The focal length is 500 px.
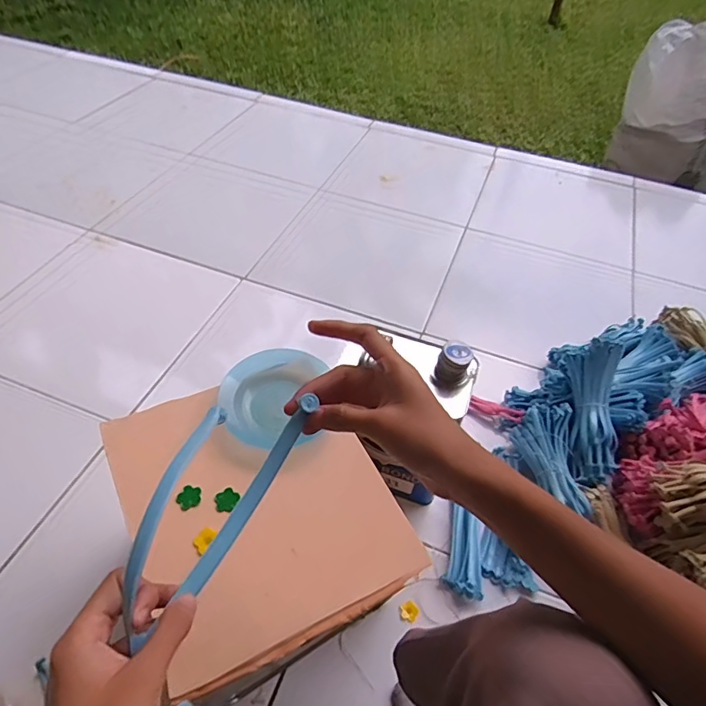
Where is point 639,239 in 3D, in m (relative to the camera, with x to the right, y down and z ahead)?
(0.916, -0.364, 1.594)

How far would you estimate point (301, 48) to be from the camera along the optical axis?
2345mm

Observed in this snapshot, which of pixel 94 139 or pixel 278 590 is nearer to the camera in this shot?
pixel 278 590

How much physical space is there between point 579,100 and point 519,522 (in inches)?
94.73

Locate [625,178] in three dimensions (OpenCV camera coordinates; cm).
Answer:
(72.8, -46.7, 133.6)

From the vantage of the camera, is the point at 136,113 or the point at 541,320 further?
the point at 136,113

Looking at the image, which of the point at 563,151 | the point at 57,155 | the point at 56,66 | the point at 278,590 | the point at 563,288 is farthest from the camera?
the point at 563,151

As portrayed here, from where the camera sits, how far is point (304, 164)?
1457mm

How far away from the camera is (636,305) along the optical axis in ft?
3.52

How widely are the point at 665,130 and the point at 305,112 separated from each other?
3.454 ft

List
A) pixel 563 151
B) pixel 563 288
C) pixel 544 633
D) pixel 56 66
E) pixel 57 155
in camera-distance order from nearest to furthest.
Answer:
pixel 544 633
pixel 563 288
pixel 57 155
pixel 56 66
pixel 563 151

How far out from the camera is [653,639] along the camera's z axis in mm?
274

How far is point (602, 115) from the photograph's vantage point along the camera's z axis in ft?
6.94

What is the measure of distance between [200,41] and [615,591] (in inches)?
105.45

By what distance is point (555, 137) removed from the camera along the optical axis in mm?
2030

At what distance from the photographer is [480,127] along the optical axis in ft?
6.75

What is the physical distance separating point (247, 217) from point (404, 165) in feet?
1.62

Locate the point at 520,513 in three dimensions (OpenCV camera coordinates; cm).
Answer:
(9.8, 9.4, 29.3)

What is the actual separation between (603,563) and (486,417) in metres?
0.56

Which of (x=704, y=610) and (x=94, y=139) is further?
(x=94, y=139)

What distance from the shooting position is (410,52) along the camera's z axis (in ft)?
8.09

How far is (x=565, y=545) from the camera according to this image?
0.945ft

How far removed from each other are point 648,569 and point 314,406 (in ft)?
0.72
